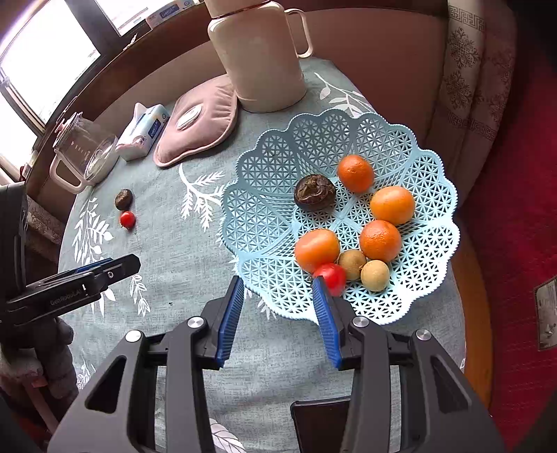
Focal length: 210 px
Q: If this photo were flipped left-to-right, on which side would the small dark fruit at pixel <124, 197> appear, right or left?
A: right
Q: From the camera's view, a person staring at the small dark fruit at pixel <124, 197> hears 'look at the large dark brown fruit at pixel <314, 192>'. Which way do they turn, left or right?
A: right
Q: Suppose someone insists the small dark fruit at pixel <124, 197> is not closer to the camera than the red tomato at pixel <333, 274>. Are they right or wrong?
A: right
